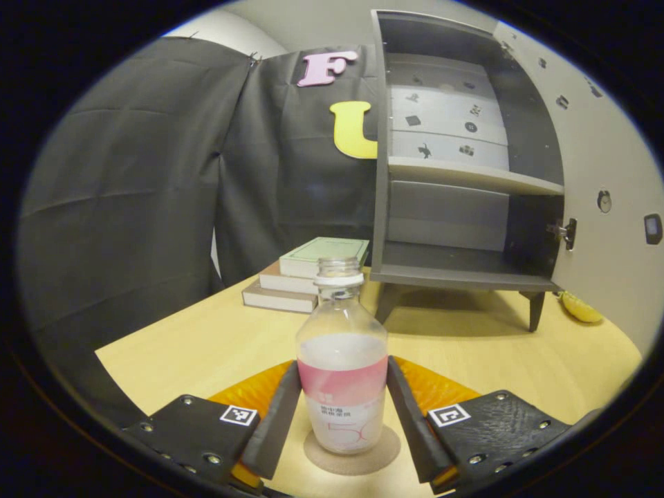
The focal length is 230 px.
Seen from the camera, of the bottle near (342, 377) and the spot at (299, 235) the further one is the spot at (299, 235).
The distance separating the desk near (193, 346) and the spot at (452, 321) is roughly 51.6 centimeters.
With the desk near (193, 346) set to zero depth, the spot at (452, 321) sits at 10.0 centimeters.
Taking the spot at (289, 306) as the reference, the spot at (289, 158) is farther away by 38.8 centimeters.
The depth of the spot at (420, 156) is 55.6 centimeters.
The range from the camera to the spot at (501, 176) is 26.2 centimeters.
The range from the camera to the spot at (209, 254) is 89.4 centimeters.
distance from the bottle near (342, 377) to the spot at (209, 254) is roughly 97.1 centimeters
